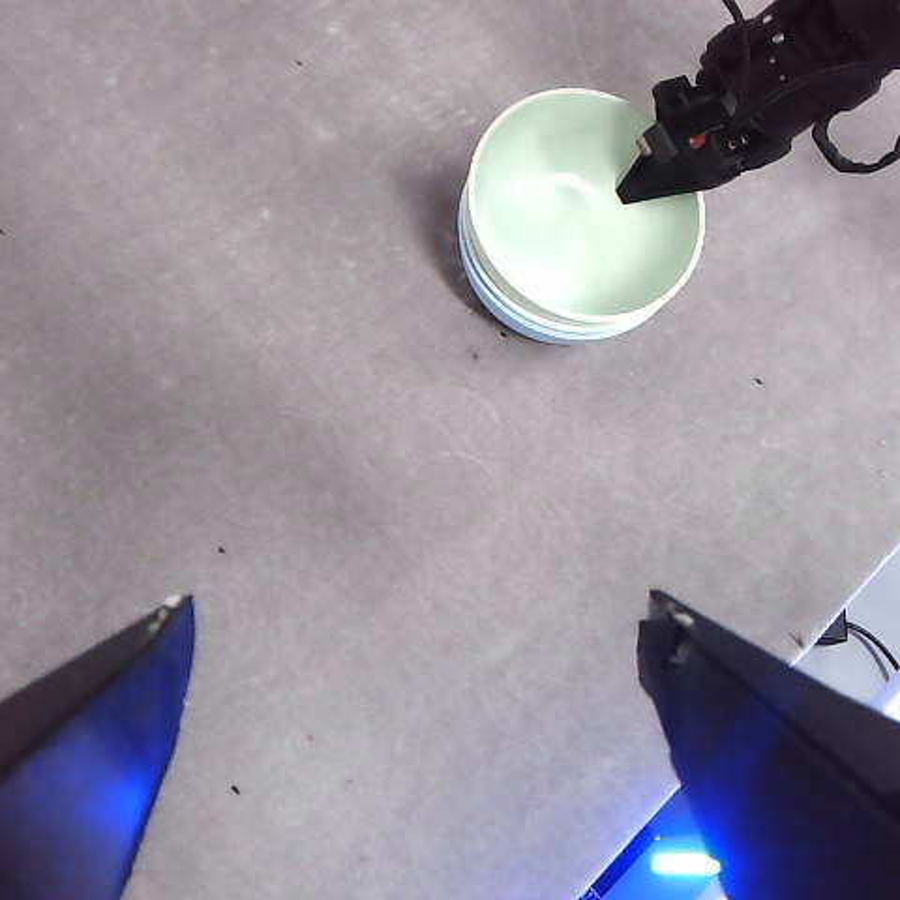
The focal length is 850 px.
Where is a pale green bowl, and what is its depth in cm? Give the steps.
Location: (582, 257)
Edges: (510, 110), (650, 316)
Size in the image = sqrt((650 - 510)**2 + (316 - 110)**2) = 249 px
Actual size ~ 14.9 cm
Depth = focal length * actual size / size in the image = 850 * 14.9 / 249 = 50.9 cm
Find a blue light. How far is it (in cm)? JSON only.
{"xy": [677, 863], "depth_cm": 5.8}
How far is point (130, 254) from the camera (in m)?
0.526
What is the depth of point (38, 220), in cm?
52.6
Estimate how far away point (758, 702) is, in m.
0.086
